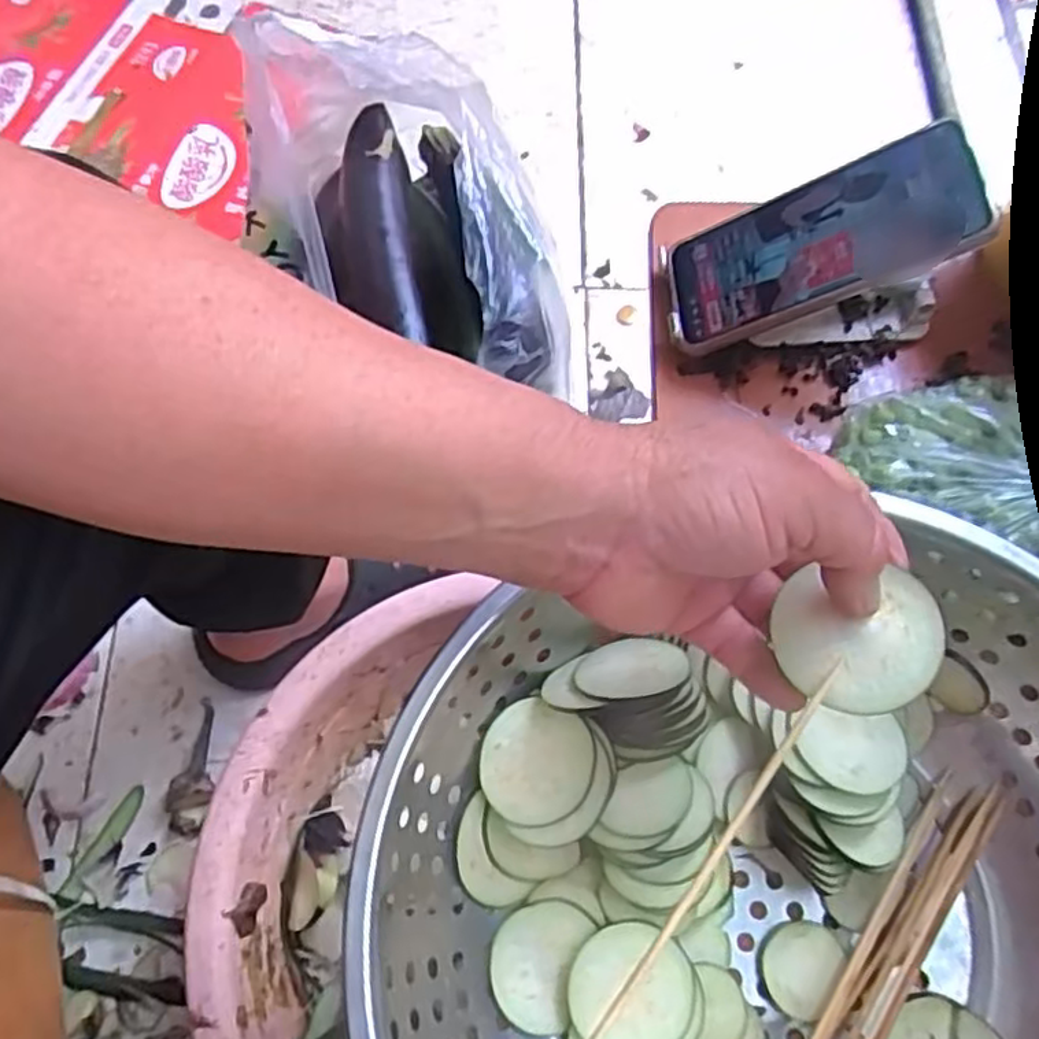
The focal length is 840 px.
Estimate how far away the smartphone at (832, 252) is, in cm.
45.4
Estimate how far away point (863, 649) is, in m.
0.28
